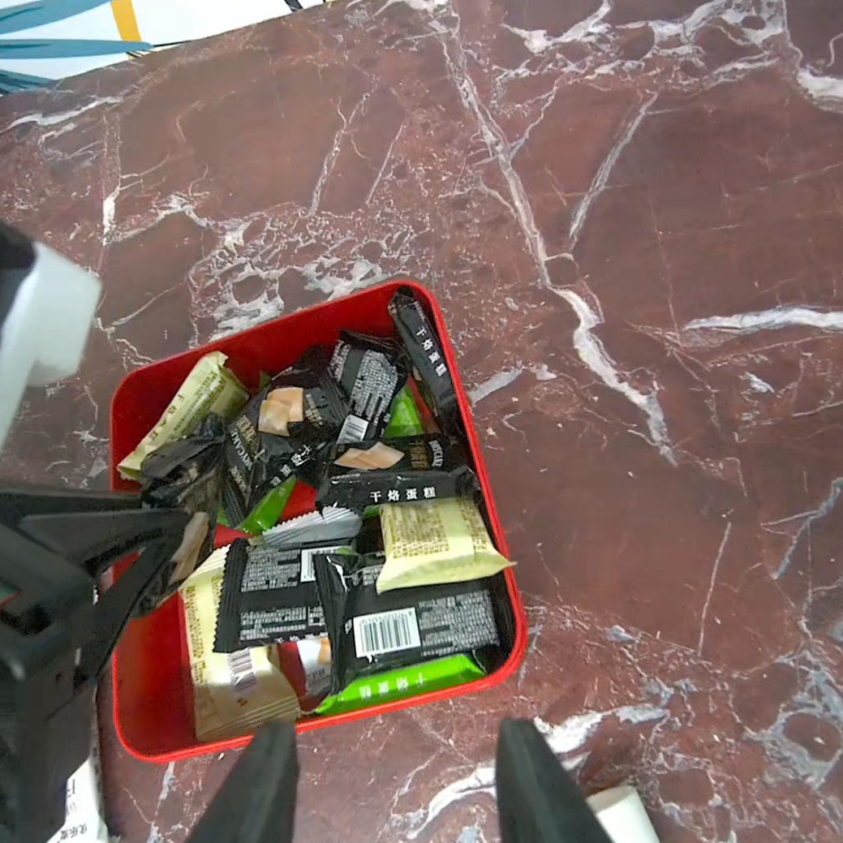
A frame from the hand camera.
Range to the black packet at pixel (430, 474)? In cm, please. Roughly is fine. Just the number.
24
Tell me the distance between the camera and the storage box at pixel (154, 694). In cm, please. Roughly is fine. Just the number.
27
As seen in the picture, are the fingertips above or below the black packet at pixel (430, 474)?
below
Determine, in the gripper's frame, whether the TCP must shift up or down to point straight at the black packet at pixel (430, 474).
down
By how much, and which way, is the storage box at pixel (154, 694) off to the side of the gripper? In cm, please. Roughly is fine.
left 12
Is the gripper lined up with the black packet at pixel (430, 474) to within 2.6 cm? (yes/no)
no
